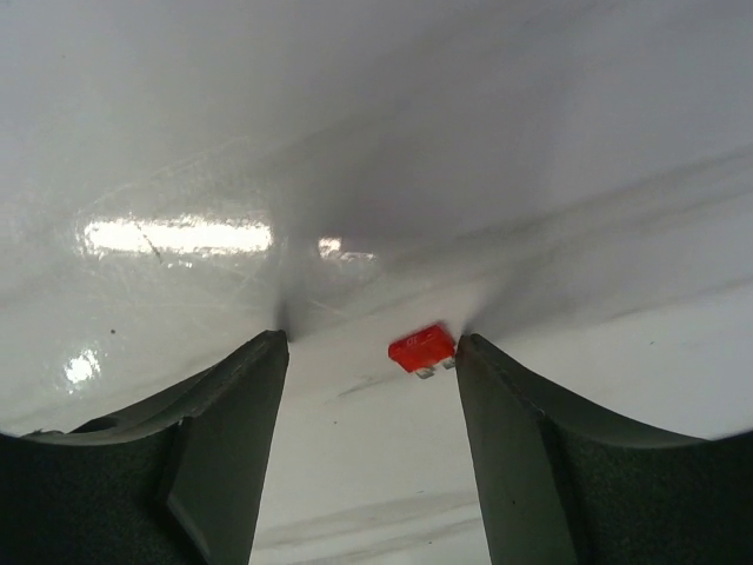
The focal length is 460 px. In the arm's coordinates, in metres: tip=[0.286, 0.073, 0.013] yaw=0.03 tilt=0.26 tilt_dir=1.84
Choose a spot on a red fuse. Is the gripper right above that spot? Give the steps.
Red fuse: at (425, 350)
Where the gripper would land: (362, 336)
Gap right in the picture: about 0.020 m
Gap up in the picture: about -0.003 m
Picture right, in the arm's axes = (cos(yaw), sin(yaw)) = (cos(0.03), sin(0.03)) = (1.000, 0.030)
Picture up, in the arm's axes = (-sin(yaw), cos(yaw)) = (-0.030, 1.000)
Move = gap right * picture right + gap up * picture up = 0.020 * (1.000, 0.030) + (-0.003) * (-0.030, 1.000) = (0.020, -0.002) m
New position = tip + move = (0.286, 0.073) + (0.020, -0.002) = (0.306, 0.071) m
Distance to move = sqrt(0.020^2 + (-0.002)^2) = 0.02010 m
Lined up (within 0.02 m)? 0.02010 >= 0.02, so no
